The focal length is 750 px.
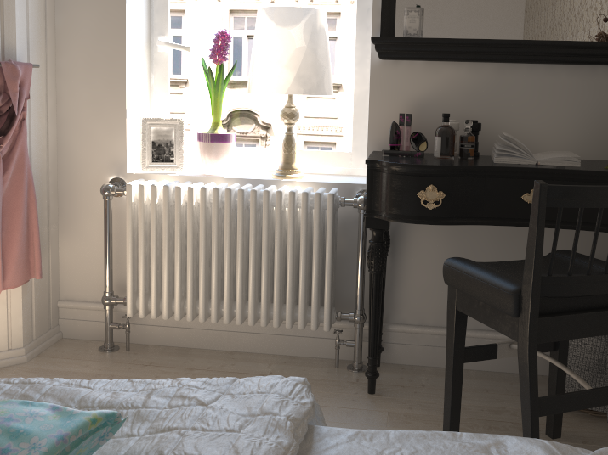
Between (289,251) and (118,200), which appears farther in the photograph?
(118,200)

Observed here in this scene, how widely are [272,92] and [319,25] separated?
1.02 feet

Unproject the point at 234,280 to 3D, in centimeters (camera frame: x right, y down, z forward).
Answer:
(-27, 20, 290)

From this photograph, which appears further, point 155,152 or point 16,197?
point 155,152

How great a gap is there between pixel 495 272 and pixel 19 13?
189 cm

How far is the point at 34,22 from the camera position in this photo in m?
2.77

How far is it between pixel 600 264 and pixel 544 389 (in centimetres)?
79

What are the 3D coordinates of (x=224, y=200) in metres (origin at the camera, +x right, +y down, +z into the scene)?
(-0.30, -0.10, 2.81)

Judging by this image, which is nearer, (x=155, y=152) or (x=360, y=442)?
(x=360, y=442)

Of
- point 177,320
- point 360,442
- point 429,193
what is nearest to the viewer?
point 360,442

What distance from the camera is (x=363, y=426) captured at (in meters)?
2.40

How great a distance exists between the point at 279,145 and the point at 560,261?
1.34 meters

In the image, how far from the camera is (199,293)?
285 centimetres

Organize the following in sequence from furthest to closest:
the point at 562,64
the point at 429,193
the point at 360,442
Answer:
the point at 562,64 → the point at 429,193 → the point at 360,442

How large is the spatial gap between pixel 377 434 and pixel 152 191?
1.73 metres

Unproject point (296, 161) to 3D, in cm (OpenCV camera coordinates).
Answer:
(-3, -27, 311)

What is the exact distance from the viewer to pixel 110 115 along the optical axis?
2.95 meters

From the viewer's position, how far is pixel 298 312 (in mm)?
2800

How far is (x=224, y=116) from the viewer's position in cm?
314

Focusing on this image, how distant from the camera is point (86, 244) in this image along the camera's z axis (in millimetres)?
3065

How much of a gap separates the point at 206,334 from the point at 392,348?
0.74 m

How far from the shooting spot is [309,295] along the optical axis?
291 centimetres

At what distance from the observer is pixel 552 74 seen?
104 inches
